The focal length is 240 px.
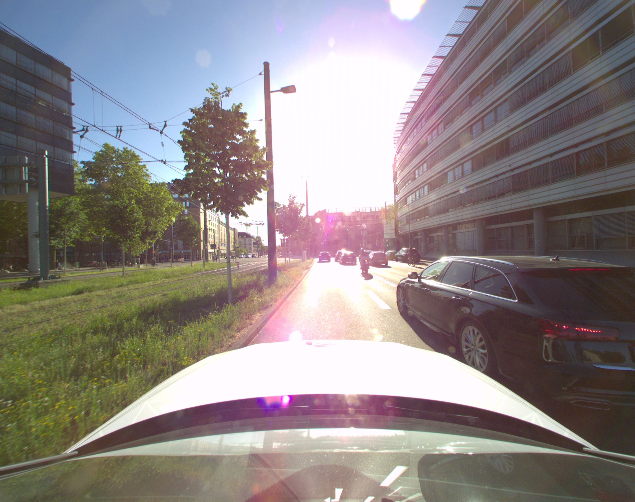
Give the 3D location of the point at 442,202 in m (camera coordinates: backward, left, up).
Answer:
(-29.58, -15.05, 5.75)

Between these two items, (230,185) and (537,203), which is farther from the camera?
(537,203)

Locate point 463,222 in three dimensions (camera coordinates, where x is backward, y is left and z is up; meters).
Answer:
(-27.70, -16.45, 3.12)

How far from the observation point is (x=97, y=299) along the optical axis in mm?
9438

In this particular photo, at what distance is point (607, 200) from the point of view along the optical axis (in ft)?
48.1

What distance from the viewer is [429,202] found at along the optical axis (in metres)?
33.1

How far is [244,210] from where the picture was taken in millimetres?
6804

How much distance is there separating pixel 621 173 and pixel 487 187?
9431 mm

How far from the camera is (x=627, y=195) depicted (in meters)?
13.7

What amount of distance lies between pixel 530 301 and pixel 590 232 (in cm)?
2047

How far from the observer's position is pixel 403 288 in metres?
5.57

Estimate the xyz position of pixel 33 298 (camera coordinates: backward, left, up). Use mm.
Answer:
(-9785, 11861, -2005)

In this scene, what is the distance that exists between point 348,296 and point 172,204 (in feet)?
162

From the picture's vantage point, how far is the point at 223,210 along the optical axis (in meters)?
6.72

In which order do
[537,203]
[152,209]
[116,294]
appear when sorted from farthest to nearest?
[152,209] → [537,203] → [116,294]

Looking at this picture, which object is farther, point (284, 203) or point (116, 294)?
point (284, 203)

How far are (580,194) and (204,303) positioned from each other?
21.8 metres

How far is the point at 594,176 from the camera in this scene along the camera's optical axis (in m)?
14.2

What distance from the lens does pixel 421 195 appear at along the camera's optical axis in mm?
36297

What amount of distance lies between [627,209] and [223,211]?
846 inches

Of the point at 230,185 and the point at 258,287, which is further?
the point at 258,287

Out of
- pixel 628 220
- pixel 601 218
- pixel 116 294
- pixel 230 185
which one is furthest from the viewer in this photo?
pixel 601 218

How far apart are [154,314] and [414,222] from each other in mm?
37938
